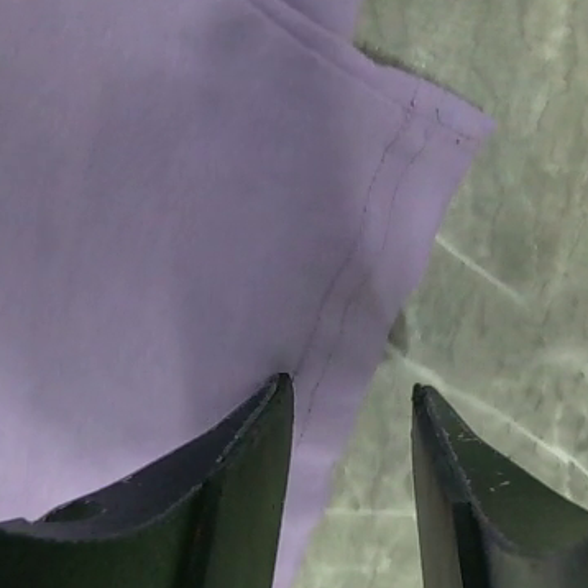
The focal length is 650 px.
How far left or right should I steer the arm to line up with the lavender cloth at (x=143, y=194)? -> left by 4.3 cm
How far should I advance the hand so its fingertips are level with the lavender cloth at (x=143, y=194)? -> 2.3 cm
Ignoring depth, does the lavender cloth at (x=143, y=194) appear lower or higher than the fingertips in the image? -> higher
